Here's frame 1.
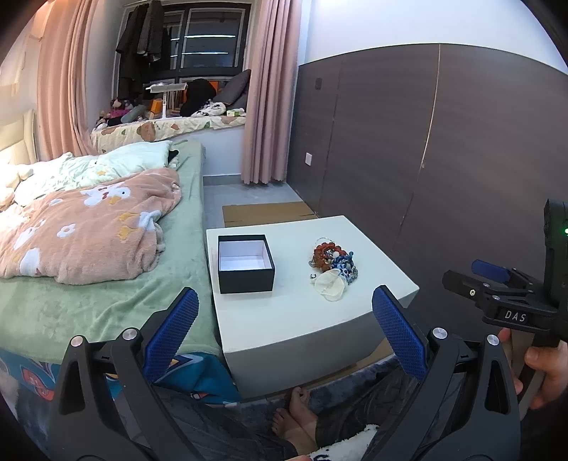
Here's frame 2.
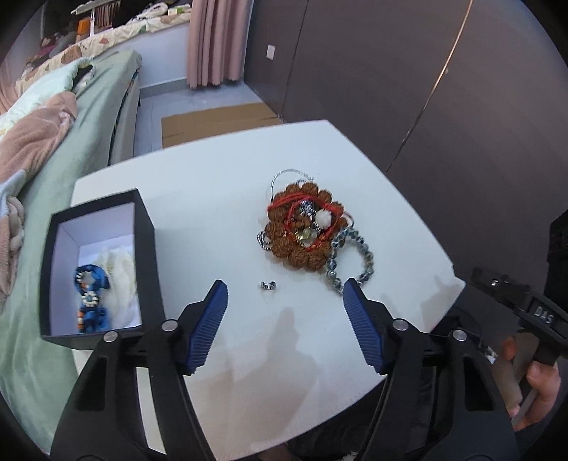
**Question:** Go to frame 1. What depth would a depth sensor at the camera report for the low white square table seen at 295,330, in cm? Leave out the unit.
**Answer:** 35

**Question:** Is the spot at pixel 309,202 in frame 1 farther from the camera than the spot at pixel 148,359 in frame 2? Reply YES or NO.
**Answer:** YES

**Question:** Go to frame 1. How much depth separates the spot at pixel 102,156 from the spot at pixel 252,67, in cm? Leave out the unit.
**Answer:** 58

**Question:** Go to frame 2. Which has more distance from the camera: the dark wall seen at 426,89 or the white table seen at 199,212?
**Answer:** dark wall

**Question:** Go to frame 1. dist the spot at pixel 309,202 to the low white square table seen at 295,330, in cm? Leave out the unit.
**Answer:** 148

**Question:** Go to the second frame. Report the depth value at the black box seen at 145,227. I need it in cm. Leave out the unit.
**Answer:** 16

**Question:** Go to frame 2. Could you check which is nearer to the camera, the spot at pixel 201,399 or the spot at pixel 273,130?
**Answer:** spot at pixel 201,399

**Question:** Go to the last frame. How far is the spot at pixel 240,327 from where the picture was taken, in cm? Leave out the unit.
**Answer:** 16

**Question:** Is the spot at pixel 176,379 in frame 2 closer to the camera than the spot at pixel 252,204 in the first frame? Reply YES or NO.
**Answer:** YES

